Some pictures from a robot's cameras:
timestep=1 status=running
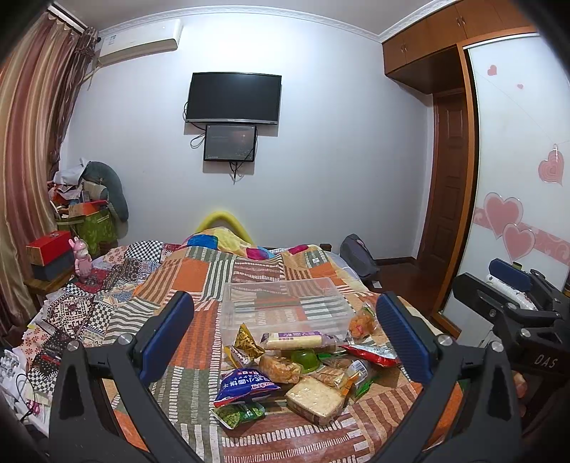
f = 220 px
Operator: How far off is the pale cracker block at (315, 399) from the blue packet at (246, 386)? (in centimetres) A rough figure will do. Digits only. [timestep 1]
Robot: 10
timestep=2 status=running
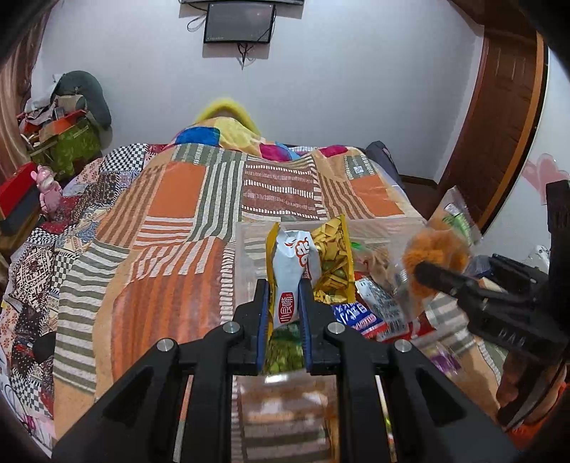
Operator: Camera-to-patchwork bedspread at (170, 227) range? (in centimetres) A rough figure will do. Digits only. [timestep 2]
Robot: 41
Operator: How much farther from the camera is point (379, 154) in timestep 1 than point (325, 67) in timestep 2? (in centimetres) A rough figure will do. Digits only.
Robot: 74
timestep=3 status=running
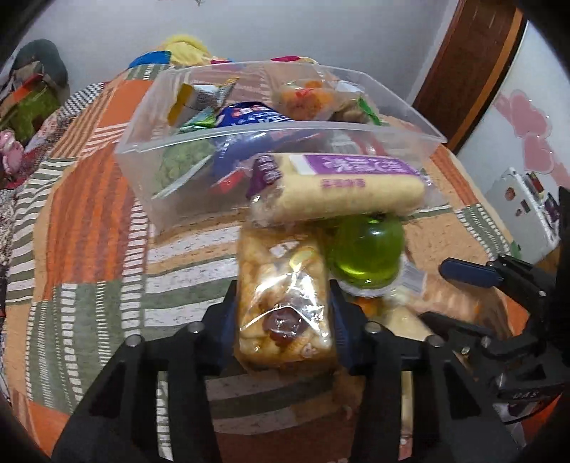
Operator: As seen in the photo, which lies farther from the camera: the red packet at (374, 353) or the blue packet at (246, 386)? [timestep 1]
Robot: red packet
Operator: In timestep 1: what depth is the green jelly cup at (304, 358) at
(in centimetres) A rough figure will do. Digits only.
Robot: 32
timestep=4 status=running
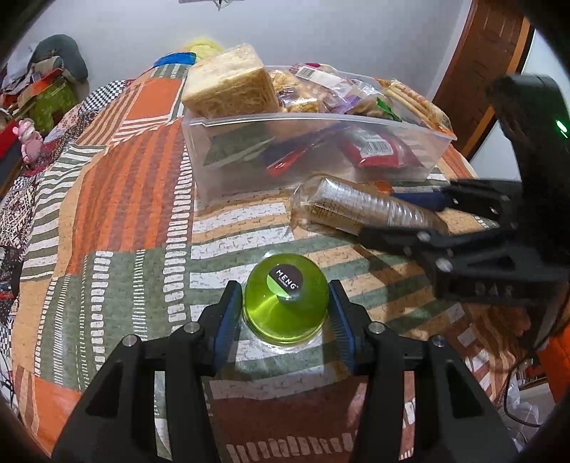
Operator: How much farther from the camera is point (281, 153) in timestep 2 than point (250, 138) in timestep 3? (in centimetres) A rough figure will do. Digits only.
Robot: 60
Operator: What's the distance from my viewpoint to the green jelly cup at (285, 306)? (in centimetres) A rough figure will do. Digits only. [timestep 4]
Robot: 10
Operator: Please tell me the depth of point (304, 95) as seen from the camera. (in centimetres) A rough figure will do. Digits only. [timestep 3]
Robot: 16
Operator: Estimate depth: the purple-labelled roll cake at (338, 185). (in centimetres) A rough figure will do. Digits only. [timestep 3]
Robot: 10
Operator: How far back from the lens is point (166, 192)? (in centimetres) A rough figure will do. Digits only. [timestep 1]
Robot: 158
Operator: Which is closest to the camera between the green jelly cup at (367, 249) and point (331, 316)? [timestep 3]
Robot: point (331, 316)
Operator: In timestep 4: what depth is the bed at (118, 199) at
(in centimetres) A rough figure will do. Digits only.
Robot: 16
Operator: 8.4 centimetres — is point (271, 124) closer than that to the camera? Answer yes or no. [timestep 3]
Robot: No.
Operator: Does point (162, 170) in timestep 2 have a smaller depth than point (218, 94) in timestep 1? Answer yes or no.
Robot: Yes.
